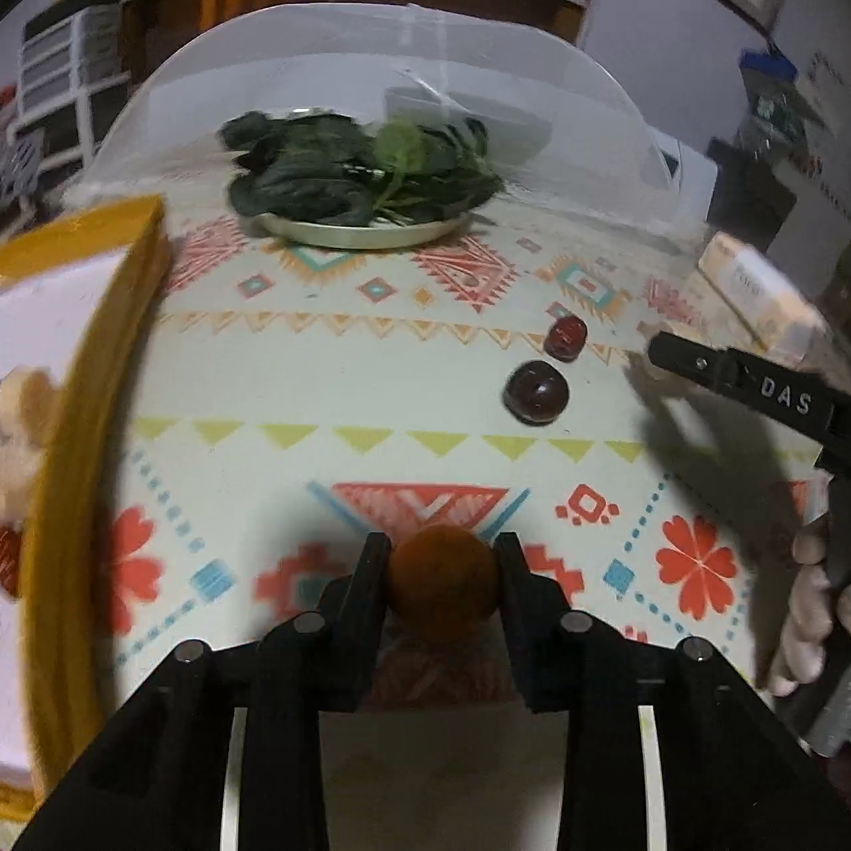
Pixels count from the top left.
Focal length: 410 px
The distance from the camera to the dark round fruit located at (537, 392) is 0.166m.
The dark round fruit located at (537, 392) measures 0.027m across.
